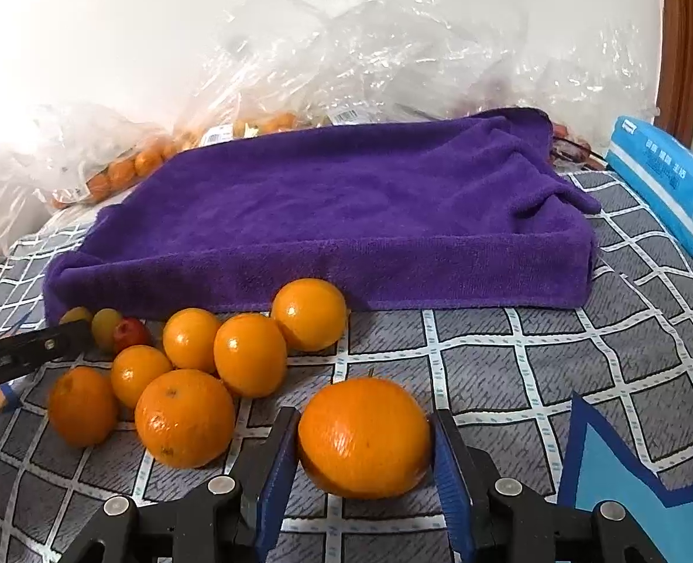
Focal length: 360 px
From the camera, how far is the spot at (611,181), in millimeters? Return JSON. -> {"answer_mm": 249}
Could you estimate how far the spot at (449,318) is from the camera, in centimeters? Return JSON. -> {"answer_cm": 16.9}
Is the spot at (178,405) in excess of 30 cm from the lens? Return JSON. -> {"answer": false}
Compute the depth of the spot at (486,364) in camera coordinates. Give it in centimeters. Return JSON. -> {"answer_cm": 14.5}
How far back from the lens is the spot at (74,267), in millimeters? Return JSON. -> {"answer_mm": 198}
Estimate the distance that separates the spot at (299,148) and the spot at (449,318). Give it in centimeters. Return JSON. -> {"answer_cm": 23.7}
